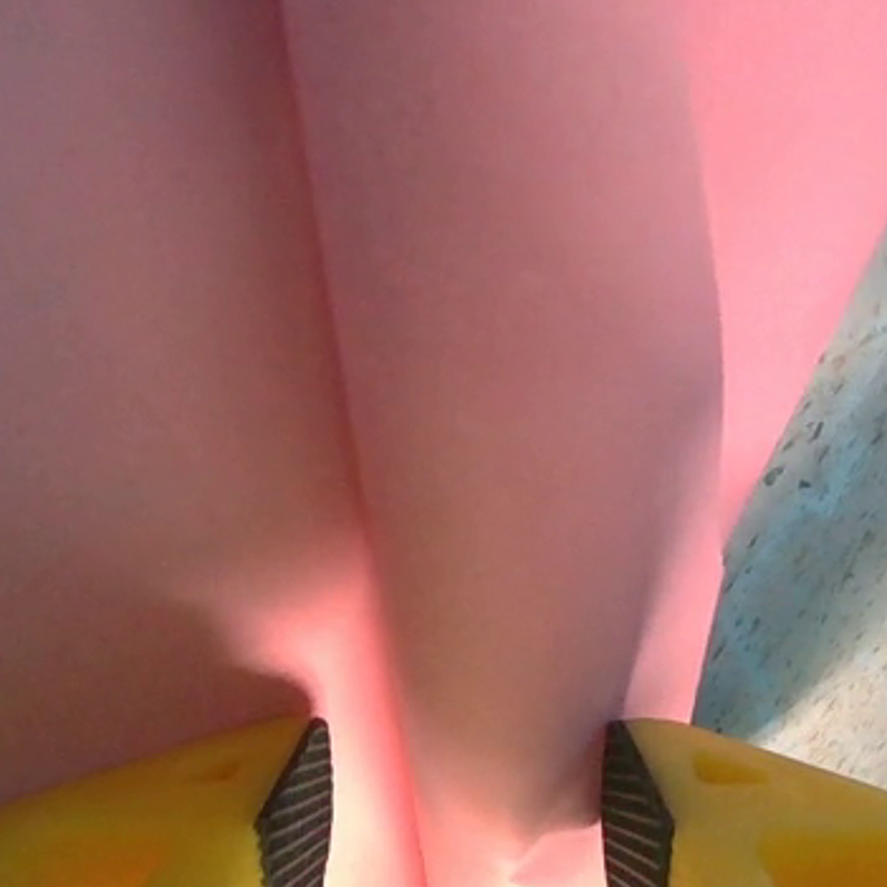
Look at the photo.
the paper at pixel 324,165 lateral offset from the gripper axis - left 0.9 centimeters
Camera frame vertical offset sign from the gripper axis for the paper at pixel 324,165 - up
viewer distance to the paper at pixel 324,165 - 6.5 centimeters
